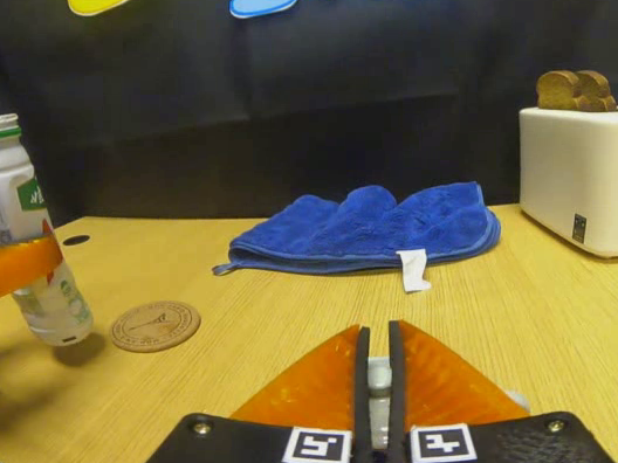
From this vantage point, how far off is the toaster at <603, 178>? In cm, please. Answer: 26.3
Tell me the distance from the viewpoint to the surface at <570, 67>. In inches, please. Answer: 17.6
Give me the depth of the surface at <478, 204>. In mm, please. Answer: 425
